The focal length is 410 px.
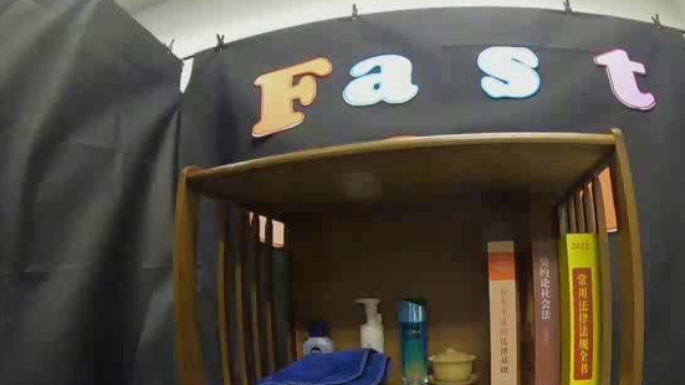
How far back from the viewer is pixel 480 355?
69.9cm

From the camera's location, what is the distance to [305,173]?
0.598m

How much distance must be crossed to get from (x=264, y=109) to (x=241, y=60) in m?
0.424

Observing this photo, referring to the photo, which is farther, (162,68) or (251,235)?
(162,68)

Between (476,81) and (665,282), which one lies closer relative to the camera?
(665,282)

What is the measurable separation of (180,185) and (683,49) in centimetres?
184.9

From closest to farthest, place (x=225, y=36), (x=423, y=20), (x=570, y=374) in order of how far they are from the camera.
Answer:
(x=570, y=374), (x=423, y=20), (x=225, y=36)

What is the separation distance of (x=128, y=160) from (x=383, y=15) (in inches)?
46.37

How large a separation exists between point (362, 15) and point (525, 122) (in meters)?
0.934

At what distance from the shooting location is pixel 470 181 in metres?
0.626

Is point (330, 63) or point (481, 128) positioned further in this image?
point (330, 63)

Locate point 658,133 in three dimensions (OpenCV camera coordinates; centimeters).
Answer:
(99.6, -31.7, 105.8)

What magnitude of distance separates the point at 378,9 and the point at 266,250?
143.2 centimetres

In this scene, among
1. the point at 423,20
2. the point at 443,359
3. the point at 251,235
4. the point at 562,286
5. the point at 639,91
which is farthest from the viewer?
the point at 423,20

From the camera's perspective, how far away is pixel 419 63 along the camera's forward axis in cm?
142.7

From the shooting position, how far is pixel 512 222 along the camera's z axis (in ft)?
2.527

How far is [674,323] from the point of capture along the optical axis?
809 mm

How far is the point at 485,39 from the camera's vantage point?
1406 millimetres

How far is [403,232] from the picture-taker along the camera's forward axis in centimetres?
83.4

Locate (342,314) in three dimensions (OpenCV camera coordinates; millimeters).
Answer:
(-4, 290, 816)

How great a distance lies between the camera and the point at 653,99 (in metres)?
1.114

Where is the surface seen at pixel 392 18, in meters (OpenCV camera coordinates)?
(0.158, -0.879, 1.599)

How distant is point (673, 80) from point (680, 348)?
3.708ft
